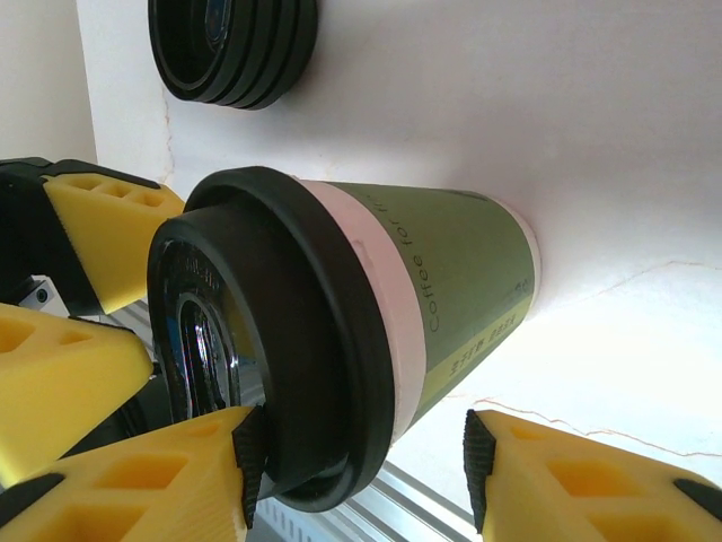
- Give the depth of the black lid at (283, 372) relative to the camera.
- 8.0 centimeters.
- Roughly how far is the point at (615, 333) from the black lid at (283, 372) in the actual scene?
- 13.3 centimeters.
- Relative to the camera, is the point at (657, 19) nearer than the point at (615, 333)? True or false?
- True.
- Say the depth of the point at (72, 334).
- 10.6 centimeters.
